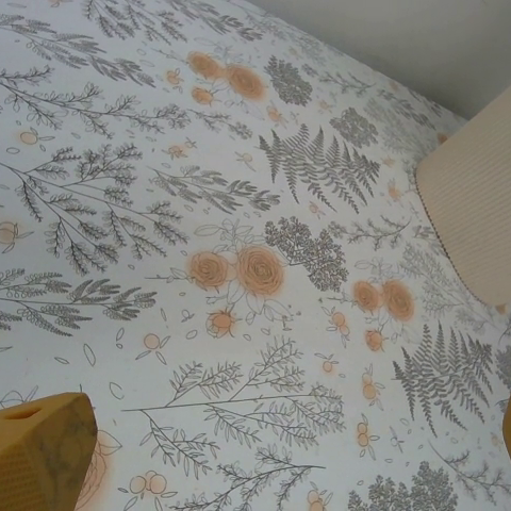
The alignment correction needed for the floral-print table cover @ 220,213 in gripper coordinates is 2.3 inches to the left and 1.4 inches down.
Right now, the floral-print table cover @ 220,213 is 9.5 inches from the gripper tips.
